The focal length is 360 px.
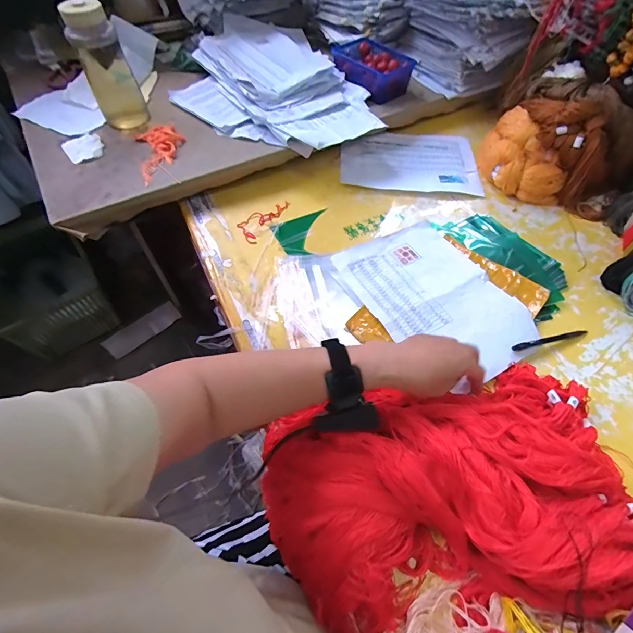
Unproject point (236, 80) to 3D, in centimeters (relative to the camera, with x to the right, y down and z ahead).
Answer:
(-16.4, -48.7, 75.4)

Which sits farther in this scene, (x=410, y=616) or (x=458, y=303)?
(x=458, y=303)

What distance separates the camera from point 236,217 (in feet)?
2.16

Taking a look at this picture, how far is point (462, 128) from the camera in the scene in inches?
34.62

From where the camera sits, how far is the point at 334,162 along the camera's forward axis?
757mm

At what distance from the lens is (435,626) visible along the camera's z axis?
13.21 inches

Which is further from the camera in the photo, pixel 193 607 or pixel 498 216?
pixel 498 216

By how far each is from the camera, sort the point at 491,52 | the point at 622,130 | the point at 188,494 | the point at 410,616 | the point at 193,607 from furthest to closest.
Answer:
the point at 188,494 > the point at 491,52 > the point at 622,130 > the point at 410,616 > the point at 193,607

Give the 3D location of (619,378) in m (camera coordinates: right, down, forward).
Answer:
(0.424, 0.087, 0.488)

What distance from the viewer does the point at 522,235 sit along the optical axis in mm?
653

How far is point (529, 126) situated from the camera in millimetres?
682

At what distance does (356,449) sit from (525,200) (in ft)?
2.04

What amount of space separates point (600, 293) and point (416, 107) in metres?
0.56

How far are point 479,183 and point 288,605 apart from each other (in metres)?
0.79

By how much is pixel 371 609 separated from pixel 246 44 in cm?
108.8

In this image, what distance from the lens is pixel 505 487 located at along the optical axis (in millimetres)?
337

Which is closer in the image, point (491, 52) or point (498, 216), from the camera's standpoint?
point (498, 216)

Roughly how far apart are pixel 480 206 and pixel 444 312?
0.975 ft

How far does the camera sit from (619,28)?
0.57 meters

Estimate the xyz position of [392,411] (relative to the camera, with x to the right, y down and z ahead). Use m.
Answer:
(0.086, 0.108, 0.400)

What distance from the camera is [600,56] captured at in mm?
622

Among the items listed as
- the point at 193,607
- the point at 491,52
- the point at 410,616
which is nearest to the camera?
the point at 193,607

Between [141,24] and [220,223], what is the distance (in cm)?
70.6
